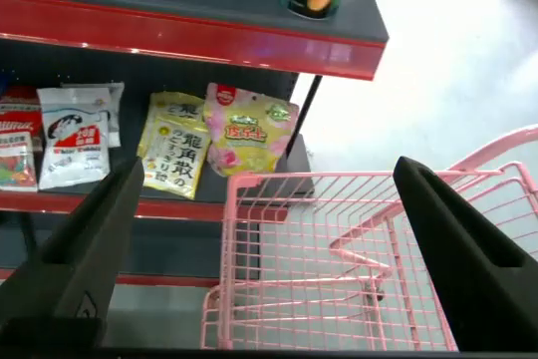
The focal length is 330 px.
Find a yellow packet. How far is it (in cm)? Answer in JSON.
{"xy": [177, 150], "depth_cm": 71.6}
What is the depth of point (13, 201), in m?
0.662
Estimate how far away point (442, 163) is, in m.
1.673
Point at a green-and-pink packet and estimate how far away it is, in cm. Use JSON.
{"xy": [248, 130], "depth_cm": 62.5}
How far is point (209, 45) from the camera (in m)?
0.344
